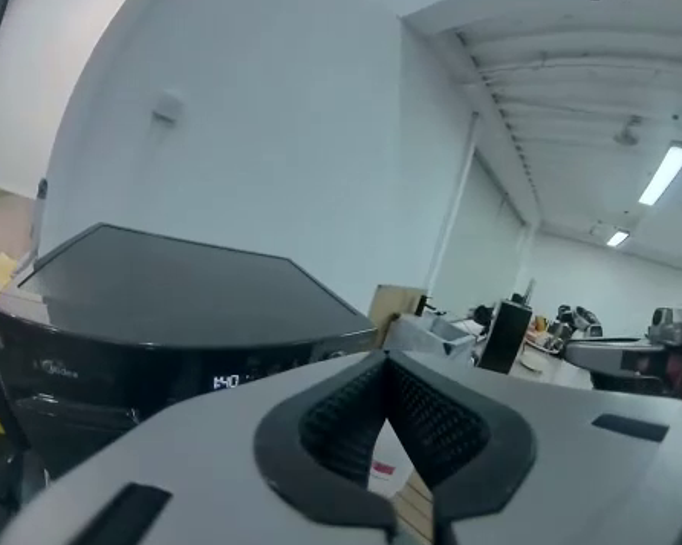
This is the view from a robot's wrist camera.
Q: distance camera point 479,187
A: It's 239.7 centimetres away.
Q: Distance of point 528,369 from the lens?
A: Maybe 291.2 centimetres.
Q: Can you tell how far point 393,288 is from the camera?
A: Point 393,288 sits about 167.1 centimetres away.
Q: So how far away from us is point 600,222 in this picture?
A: 260.2 centimetres.
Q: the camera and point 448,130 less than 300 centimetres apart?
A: Yes
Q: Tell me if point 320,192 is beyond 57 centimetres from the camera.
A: Yes
